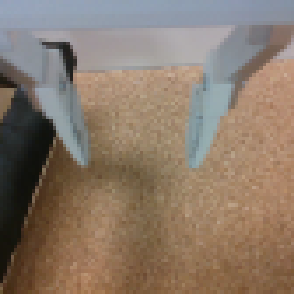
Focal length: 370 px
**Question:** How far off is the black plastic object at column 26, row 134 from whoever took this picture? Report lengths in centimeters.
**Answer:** ~20.0 centimetres

